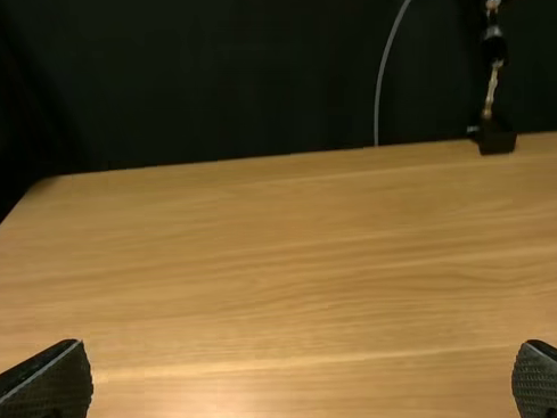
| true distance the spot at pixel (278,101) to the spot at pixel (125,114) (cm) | 23.6 |
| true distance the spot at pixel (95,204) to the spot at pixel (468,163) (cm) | 51.4 |
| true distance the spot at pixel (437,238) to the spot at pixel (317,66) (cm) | 31.3 |
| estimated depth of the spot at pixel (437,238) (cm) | 49.0 |
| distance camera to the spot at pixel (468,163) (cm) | 59.8 |
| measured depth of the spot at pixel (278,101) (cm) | 68.1 |
